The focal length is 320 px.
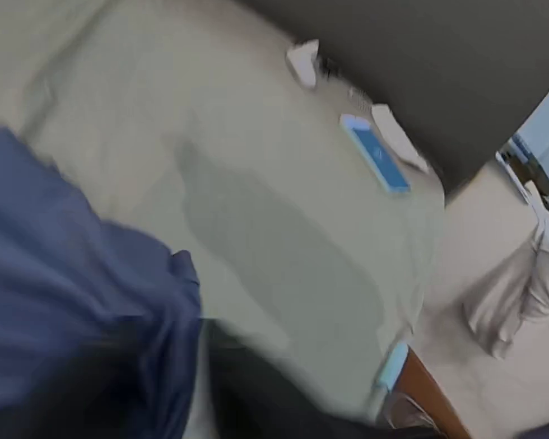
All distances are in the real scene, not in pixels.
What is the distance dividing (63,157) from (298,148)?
0.258 meters

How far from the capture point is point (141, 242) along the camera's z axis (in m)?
0.181

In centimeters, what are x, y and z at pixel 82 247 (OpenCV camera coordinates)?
(-10.3, 1.8, 15.2)

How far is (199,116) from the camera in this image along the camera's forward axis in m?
0.309

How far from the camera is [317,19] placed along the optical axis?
1.925 feet

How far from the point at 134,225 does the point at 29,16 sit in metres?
0.340

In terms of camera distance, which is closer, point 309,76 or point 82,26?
point 82,26

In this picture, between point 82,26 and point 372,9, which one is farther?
point 372,9

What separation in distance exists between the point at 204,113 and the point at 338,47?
426mm

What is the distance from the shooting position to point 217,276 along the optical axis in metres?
0.218

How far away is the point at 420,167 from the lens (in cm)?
57.0

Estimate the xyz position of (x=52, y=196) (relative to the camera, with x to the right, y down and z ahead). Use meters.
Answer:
(-0.130, -0.011, 0.157)

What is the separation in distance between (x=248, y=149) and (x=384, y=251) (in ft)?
0.612

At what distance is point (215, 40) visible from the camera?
17.75 inches

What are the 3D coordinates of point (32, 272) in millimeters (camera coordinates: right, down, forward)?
(-119, 32, 128)

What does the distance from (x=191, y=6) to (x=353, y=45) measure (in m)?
0.331

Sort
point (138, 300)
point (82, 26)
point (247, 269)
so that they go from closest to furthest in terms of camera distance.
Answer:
point (138, 300) < point (247, 269) < point (82, 26)

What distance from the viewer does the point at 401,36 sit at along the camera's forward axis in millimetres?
523

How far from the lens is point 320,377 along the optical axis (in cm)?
22.0

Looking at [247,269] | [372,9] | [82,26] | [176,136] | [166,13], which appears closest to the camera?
[247,269]

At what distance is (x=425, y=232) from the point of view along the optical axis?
438mm

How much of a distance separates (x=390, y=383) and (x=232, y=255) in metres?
0.176
